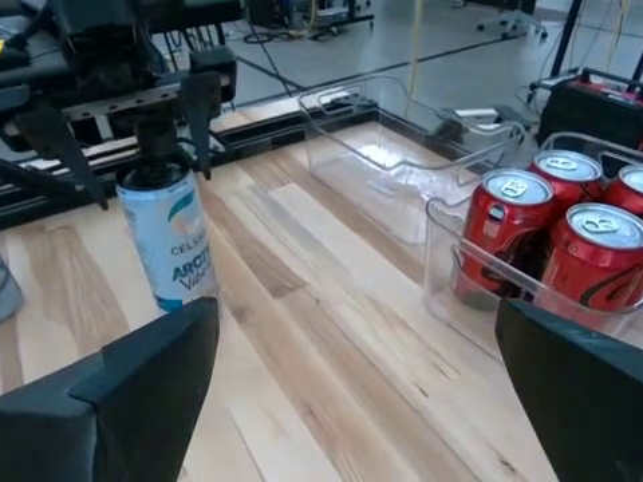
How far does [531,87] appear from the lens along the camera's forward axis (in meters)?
3.181

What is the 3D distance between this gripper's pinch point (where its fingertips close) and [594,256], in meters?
0.259

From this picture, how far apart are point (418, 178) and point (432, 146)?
0.099 meters

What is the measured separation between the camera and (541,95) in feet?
10.338

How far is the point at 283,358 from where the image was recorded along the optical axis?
1.234 ft

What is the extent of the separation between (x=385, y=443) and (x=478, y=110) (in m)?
2.826

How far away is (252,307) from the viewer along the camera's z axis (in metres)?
0.424

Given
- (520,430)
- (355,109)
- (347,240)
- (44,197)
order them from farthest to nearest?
(355,109) → (44,197) → (347,240) → (520,430)

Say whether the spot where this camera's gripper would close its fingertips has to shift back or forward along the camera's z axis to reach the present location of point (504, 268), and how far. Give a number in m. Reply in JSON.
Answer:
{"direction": "forward", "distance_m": 0.206}

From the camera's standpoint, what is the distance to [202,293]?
372 millimetres

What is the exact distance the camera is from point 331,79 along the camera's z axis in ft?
11.786

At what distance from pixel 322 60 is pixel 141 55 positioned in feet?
13.091

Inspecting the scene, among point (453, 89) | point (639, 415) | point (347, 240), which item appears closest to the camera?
point (639, 415)

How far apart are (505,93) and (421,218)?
3118 millimetres

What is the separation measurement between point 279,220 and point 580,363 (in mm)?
478

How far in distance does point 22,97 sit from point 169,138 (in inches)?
4.08

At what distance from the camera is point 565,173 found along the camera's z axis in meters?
0.368

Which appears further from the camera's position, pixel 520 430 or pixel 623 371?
pixel 520 430

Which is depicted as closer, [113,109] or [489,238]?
[113,109]

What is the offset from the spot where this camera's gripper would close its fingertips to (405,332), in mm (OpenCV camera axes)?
(66, 65, 288)

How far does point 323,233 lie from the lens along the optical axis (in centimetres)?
51.8

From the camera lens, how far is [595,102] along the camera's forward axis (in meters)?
2.178

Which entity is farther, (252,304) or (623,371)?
(252,304)

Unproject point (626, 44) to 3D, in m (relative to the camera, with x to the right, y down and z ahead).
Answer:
(2.320, -1.495, 3.293)

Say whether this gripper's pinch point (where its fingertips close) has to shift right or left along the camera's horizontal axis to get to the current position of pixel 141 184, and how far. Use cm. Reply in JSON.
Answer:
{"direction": "left", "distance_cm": 14.1}

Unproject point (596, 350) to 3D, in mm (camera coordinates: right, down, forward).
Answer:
(49, 19, 76)

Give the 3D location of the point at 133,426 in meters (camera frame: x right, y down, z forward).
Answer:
(-0.030, 0.029, 0.067)
